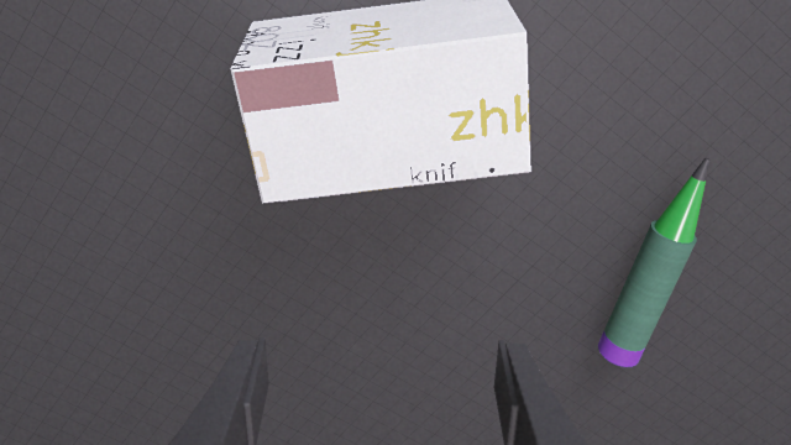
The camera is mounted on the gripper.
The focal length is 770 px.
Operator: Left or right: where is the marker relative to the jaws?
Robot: right
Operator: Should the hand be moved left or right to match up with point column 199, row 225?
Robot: left
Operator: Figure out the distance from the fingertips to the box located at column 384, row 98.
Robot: 10.3 centimetres
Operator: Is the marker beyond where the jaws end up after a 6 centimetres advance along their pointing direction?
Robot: yes
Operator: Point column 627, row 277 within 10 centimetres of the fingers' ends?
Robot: no
